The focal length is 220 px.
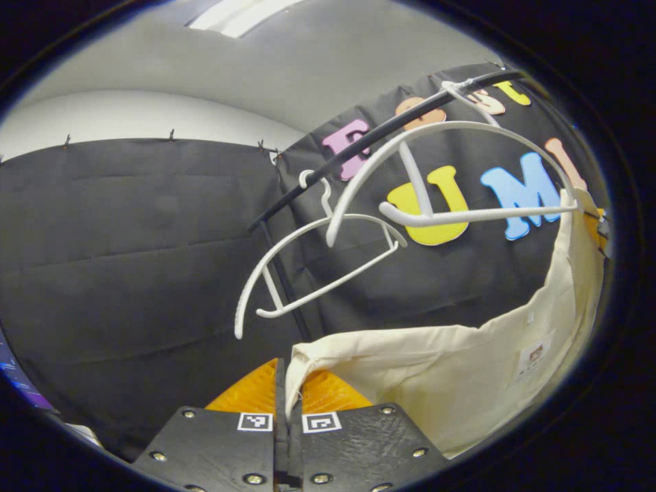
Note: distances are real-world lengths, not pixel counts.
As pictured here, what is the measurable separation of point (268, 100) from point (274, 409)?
2.928 m

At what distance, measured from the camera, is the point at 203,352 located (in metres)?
0.618

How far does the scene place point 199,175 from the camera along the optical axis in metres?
0.871

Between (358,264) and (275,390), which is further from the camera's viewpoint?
(358,264)

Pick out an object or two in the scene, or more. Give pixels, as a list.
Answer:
- black rail (367, 141)
- cream garment (462, 382)

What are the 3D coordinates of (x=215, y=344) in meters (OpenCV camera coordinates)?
(-0.404, 0.427, 0.665)

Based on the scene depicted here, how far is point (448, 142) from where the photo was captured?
79.6 cm

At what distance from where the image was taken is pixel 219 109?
166.9 centimetres

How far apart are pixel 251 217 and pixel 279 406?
40.52 inches

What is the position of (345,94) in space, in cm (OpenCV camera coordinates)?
(34.2, -214.1, 212.6)

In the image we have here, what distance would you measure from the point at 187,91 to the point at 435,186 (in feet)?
8.230

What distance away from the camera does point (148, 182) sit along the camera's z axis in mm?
654

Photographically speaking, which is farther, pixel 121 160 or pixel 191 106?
pixel 191 106

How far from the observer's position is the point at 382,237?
95.9cm

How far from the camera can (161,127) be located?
1.076 m

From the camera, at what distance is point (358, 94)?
2.143 metres

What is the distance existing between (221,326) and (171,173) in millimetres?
804

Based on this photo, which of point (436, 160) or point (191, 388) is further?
point (436, 160)
